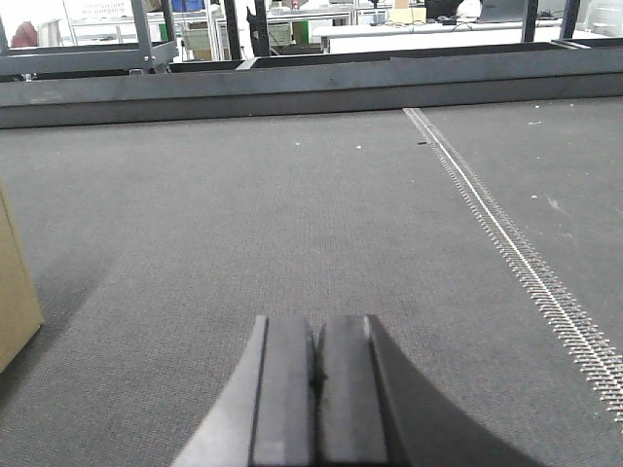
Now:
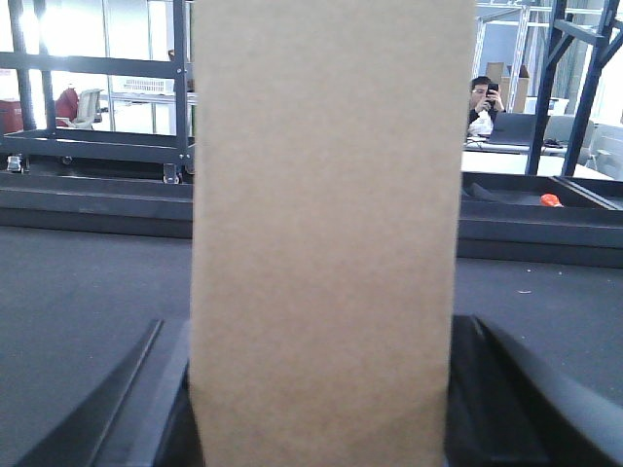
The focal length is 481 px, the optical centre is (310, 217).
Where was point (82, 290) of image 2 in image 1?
[38, 171]
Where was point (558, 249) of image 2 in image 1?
[568, 82]
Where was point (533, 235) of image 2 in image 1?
[540, 69]
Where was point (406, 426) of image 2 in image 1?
out of view
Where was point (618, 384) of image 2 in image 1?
out of view
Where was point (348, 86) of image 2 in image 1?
out of view
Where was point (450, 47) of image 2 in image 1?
out of view
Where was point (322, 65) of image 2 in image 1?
out of view
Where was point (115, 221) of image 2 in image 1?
[72, 111]
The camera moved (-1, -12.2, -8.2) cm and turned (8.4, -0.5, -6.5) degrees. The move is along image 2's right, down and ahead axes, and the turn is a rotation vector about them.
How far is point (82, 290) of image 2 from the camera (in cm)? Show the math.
Same point in image 1: (38, 171)
Lens distortion: small
With the camera's turn undone = (38, 171) rotated by (-8.4, 0.5, 6.5) degrees = (48, 212)
Shift in y = 212 - 290 = -78 px
Pixels from centre = 212 - 217 = -5 px
Depth = (focal length * move down - pixels from centre * move ahead) / shift = (481 * (-12.2) - (-5) * (-8.2)) / (-78) = (-5868.2 - 41) / (-78) = -5909.2 / (-78) = 75.8 cm
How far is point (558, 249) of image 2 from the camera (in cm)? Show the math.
Same point in image 1: (568, 82)
Lens distortion: small
With the camera's turn undone = (568, 82) rotated by (-8.4, 0.5, 6.5) degrees = (576, 184)
Shift in y = 184 - 249 = -65 px
Pixels from centre = 184 - 217 = -33 px
Depth = (focal length * move down - pixels from centre * move ahead) / shift = (481 * (-12.2) - (-33) * (-8.2)) / (-65) = (-5868.2 - 270.6) / (-65) = -6138.8 / (-65) = 94.4 cm
